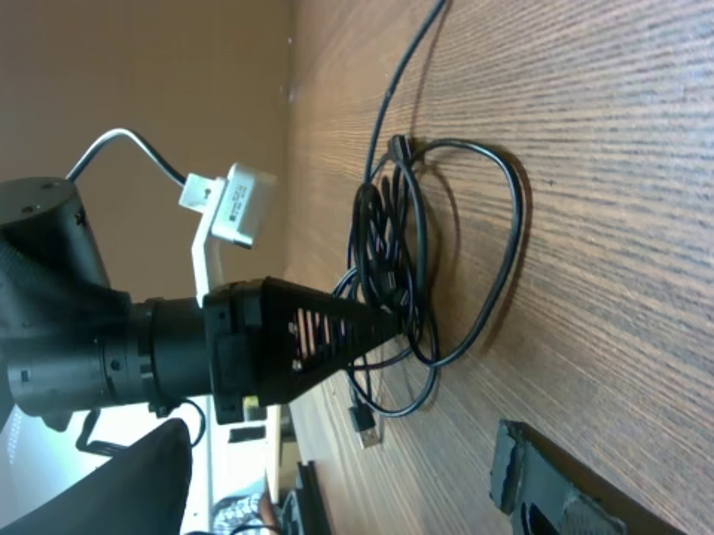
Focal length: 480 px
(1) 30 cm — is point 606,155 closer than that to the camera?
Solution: Yes
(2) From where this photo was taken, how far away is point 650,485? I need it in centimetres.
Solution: 11.4 cm
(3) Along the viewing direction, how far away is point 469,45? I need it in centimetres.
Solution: 20.0 cm
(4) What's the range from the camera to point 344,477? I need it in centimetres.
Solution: 41.9 cm
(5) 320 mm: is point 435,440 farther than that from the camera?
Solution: No
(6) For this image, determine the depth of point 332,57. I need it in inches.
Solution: 18.3 in
